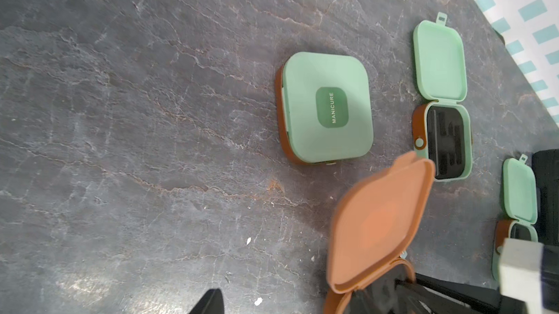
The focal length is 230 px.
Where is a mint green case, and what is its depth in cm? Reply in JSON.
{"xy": [326, 100], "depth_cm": 24.5}
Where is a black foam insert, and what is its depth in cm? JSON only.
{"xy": [445, 146], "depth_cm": 34.8}
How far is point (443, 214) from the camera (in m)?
0.36
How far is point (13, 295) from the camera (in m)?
0.16
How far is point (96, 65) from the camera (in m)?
0.19
